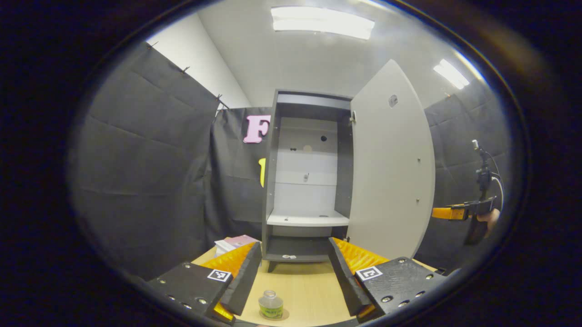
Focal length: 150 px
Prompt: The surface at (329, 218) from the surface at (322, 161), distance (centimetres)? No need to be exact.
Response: 40

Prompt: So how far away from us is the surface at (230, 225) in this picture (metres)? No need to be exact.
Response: 1.12

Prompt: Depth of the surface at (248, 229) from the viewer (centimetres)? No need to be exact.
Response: 112

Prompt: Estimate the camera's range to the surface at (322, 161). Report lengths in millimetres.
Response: 893

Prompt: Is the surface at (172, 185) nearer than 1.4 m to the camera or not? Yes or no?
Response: Yes

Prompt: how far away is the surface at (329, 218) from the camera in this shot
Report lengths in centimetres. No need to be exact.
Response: 66

